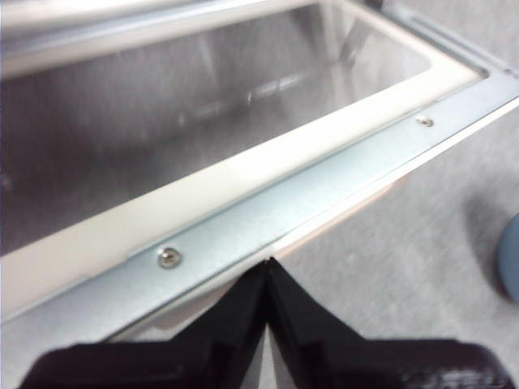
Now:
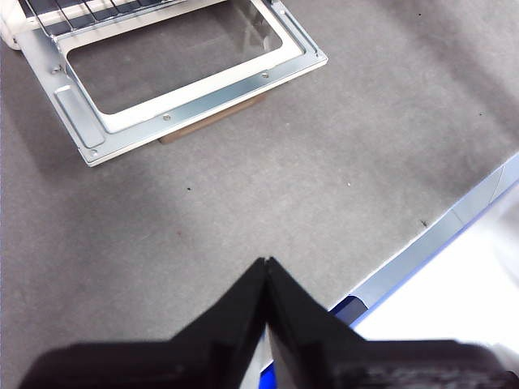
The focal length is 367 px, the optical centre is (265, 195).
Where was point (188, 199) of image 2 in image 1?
out of view
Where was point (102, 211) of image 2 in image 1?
out of view
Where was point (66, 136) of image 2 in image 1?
out of view
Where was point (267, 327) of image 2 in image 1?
on the gripper
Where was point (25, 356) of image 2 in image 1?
out of view
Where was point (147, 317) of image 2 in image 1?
out of view
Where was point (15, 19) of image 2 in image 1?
out of view
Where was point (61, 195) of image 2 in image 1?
out of view
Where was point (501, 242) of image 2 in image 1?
out of view
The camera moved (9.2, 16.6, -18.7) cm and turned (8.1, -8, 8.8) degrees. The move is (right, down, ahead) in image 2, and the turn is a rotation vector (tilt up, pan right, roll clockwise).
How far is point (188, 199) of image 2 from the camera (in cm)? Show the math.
Same point in image 1: out of view, so can't triangulate
Estimated depth ≈ 38.5 cm
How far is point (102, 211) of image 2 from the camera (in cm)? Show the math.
Same point in image 1: out of view, so can't triangulate
Estimated depth ≈ 36.2 cm
